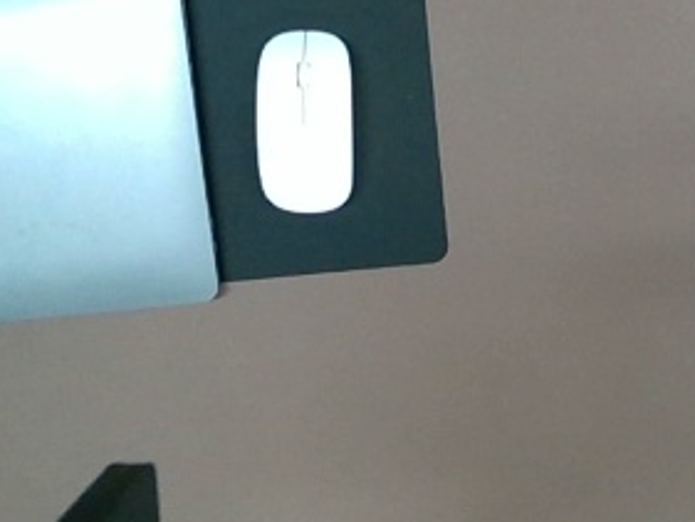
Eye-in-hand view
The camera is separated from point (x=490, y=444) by 0.644 metres.
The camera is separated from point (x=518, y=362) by 0.630 metres.
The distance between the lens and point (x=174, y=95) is 0.603 metres.
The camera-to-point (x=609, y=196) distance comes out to 0.599 metres.
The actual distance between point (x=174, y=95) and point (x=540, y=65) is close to 0.227 metres.
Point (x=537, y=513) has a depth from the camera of 0.652 metres.
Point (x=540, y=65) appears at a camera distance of 0.586 metres.
